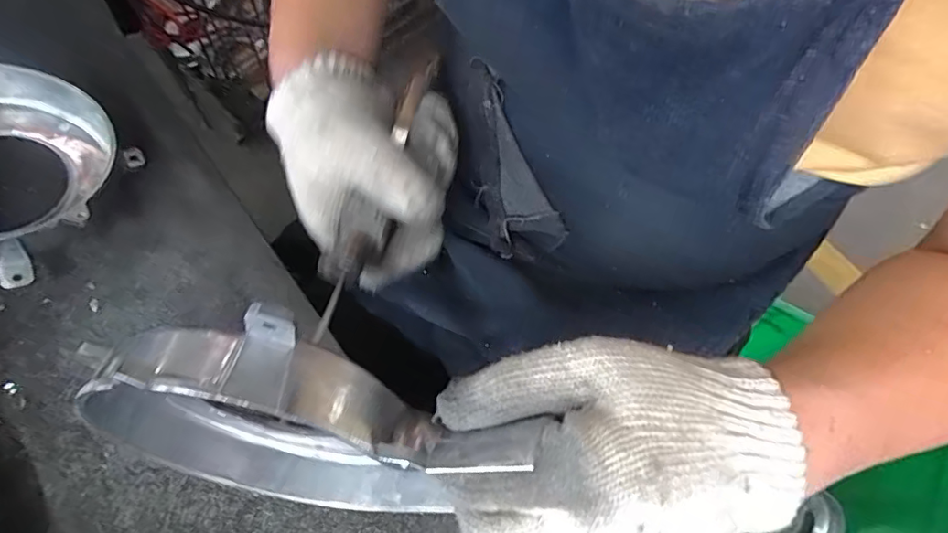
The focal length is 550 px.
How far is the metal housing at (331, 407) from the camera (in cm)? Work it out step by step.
Opposite edges: (127, 340), (526, 471)
Physical size ≈ 18.4 cm
Size in pixels = √((526 − 127)² + (471 − 340)²) = 420 px
Depth = focal length × physical size / size in pixels = 550 × 18.4 / 420 = 24.1 cm
